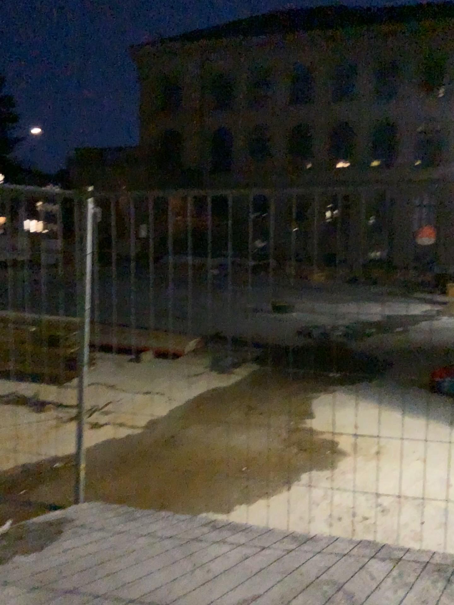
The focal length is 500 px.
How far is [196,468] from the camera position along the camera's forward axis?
3.78 m

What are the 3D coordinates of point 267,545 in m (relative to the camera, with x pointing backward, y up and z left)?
(-2.34, -1.16, -0.19)

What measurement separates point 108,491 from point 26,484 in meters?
0.54

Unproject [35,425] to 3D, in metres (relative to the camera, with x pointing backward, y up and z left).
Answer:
(-4.40, -1.13, 1.66)

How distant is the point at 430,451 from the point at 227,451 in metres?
1.65

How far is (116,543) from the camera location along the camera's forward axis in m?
2.37

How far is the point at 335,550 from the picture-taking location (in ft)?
7.50

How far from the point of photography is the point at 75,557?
2.27 m

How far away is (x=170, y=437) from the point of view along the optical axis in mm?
4402

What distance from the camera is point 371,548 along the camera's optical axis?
2305mm

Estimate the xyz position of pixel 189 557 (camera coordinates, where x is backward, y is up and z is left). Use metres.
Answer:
(-2.22, -1.16, 0.16)

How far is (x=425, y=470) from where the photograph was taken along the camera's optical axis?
3.78 meters

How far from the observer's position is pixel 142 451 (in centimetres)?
413

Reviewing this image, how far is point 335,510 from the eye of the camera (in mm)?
3162
